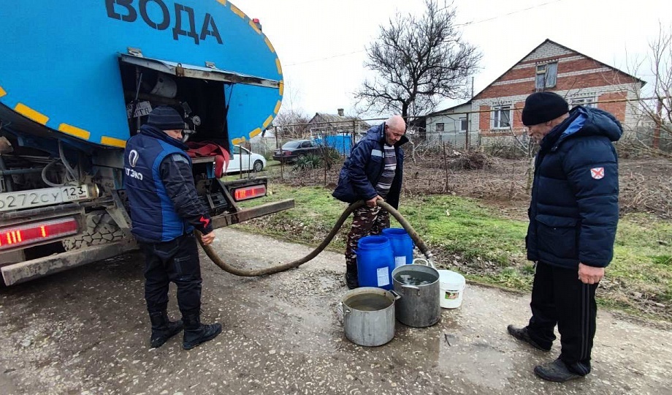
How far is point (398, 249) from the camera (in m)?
3.295
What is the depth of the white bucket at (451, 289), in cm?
301.4
